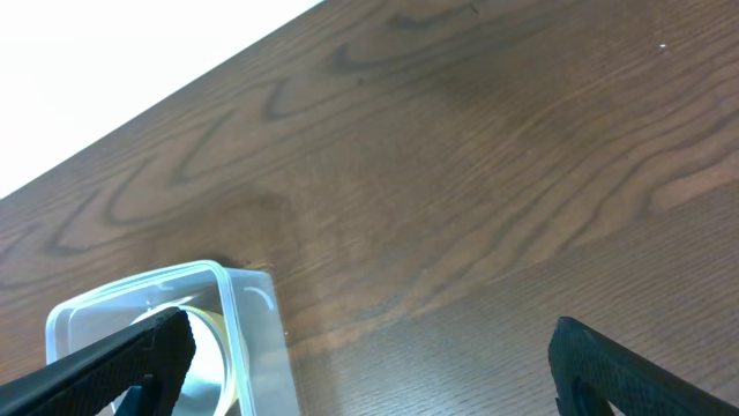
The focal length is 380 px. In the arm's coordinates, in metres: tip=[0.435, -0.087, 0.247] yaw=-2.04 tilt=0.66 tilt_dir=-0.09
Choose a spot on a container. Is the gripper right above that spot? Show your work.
Container: pixel (239, 383)
Where the gripper would land: (445, 295)
Gap right in the picture ≈ -0.140 m
Gap up in the picture ≈ -0.061 m
Picture right, in the arm's axes = (cos(yaw), sin(yaw)) = (cos(-2.04), sin(-2.04)) = (-0.452, -0.892)
Picture up, in the arm's axes = (-sin(yaw), cos(yaw)) = (0.892, -0.452)
Move = gap right * picture right + gap up * picture up = -0.140 * (-0.452, -0.892) + (-0.061) * (0.892, -0.452) = (0.009, 0.152) m
New position = tip + move = (0.435, -0.087) + (0.009, 0.152) = (0.444, 0.065) m
Distance to move = sqrt(0.009^2 + 0.152^2) = 0.152 m
Lined up (within 0.02 m)? 0.152 >= 0.02, so no
